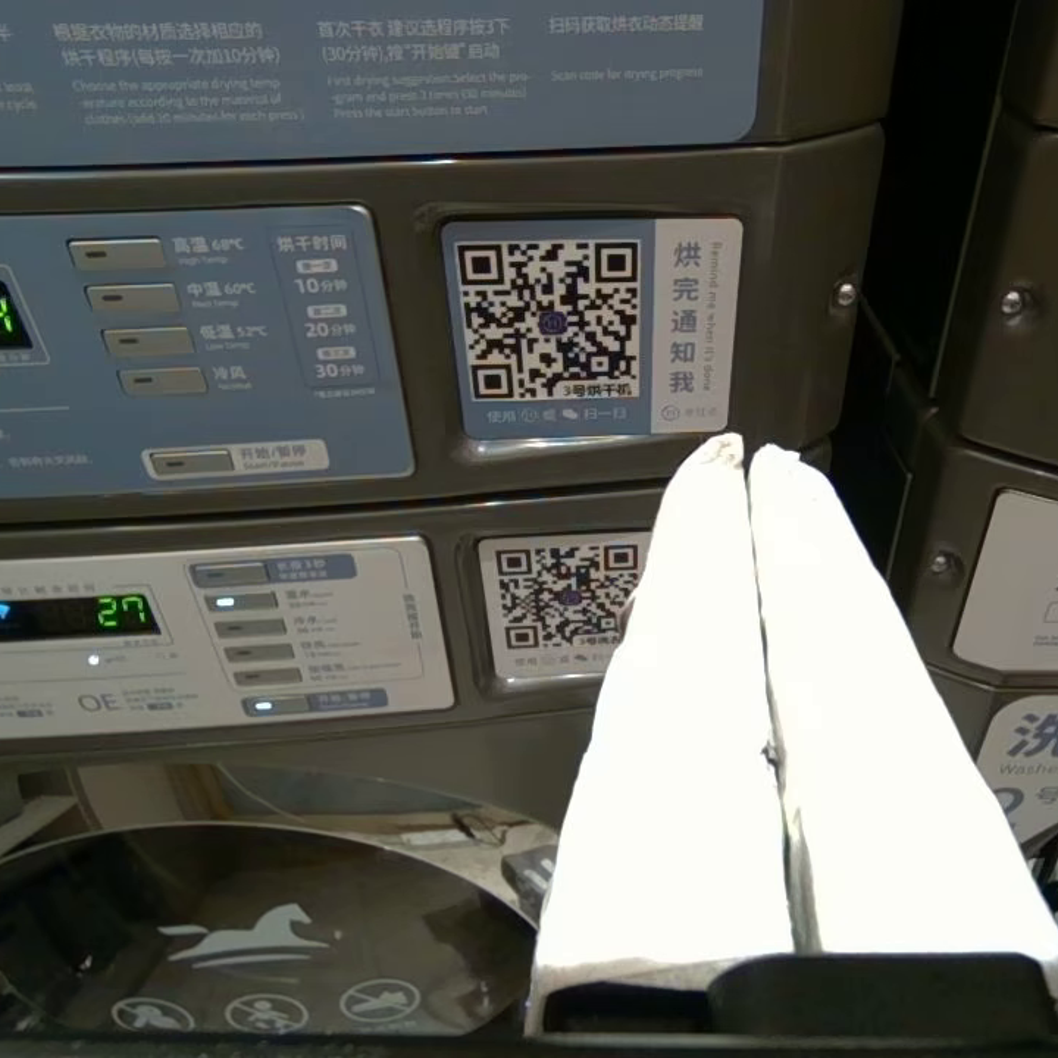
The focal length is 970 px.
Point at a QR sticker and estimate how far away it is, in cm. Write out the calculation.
Position in the image: (548, 288)
Edge pixels: (462, 322), (643, 317)
Apparent size = √((643 - 462)² + (322 - 317)²) = 181 px
Physical size ≈ 6.3 cm
Distance from the camera = focal length · physical size / apparent size = 970 · 6.3 / 181 = 33.8 cm
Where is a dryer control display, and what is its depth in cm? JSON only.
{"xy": [105, 644], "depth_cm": 40.8}
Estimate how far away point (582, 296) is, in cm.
33.2
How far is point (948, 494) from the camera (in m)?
0.43
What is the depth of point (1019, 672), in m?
0.48
